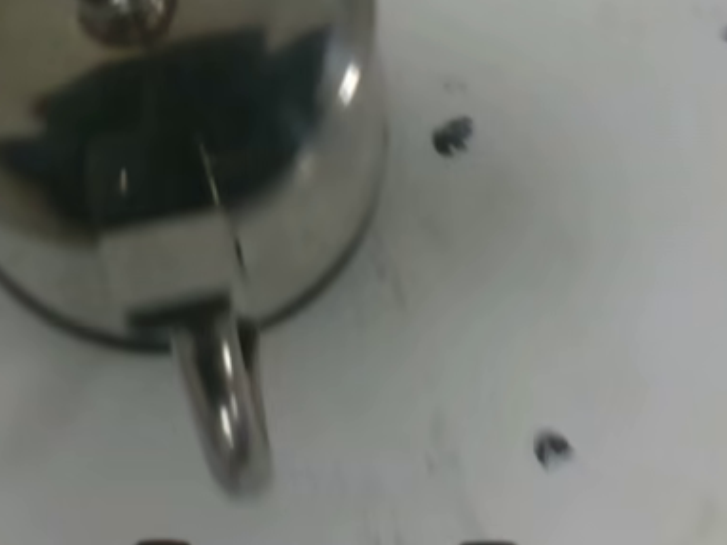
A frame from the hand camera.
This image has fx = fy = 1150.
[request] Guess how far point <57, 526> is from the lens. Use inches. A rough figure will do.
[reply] Around 10 in.
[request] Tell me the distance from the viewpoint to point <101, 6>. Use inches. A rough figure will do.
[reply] Somewhere near 7 in.
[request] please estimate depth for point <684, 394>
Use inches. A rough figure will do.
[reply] I'd say 10 in.
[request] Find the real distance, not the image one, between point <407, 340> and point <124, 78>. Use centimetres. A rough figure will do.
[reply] roughly 11 cm
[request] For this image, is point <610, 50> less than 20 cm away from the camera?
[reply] no
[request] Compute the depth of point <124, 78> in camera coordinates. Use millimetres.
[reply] Point <124, 78> sits about 168 mm away.
